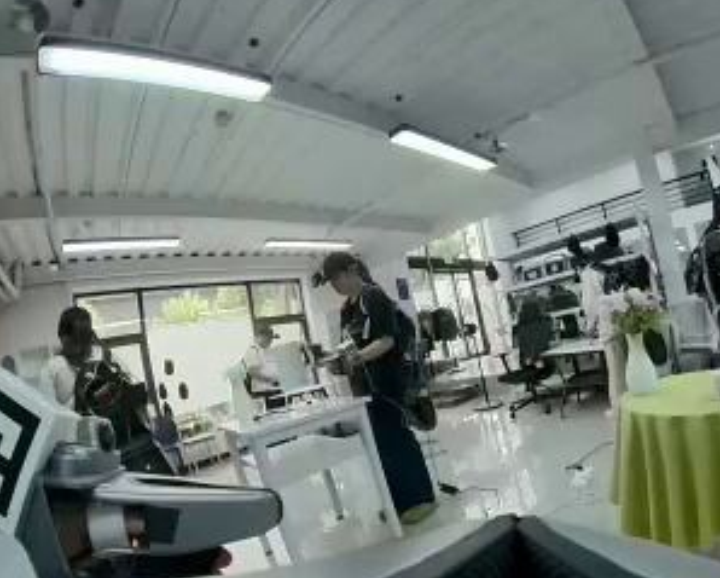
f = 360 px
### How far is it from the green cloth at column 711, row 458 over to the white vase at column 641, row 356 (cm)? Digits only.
39

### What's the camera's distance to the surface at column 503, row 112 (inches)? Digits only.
115

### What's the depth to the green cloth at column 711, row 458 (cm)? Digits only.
52

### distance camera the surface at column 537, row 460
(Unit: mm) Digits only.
2050

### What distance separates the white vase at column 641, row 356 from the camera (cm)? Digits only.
85

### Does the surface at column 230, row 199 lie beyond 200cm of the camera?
Yep.

